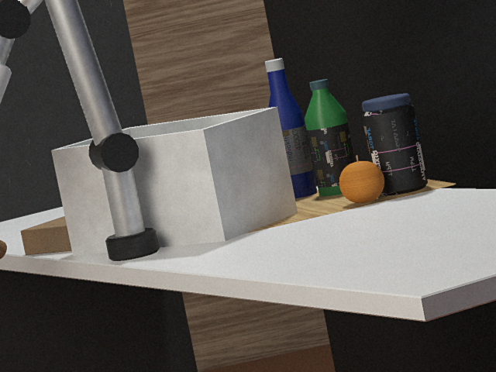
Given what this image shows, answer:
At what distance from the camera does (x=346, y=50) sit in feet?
12.991

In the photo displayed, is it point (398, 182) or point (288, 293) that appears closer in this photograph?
point (288, 293)

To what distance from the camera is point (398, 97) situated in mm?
3157

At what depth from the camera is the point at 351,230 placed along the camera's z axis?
288.8 centimetres

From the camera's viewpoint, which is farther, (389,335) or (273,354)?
(273,354)

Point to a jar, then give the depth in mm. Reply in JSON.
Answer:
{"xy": [394, 143], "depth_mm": 3154}

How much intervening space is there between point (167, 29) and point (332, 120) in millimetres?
2794

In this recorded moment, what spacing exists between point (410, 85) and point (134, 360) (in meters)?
0.797

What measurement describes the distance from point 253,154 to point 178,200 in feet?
0.456

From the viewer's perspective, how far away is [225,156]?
3050 mm

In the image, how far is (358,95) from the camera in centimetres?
395.7

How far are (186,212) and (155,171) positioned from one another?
80mm

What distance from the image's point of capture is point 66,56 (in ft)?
9.895

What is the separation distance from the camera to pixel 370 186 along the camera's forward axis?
3.119 metres

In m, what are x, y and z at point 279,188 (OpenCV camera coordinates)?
(0.049, 0.004, 3.156)

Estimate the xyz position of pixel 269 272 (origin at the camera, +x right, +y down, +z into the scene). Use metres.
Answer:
(0.028, 0.113, 2.656)

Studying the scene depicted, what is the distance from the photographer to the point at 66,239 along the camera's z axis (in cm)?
327.4

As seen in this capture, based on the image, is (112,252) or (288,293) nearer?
(288,293)
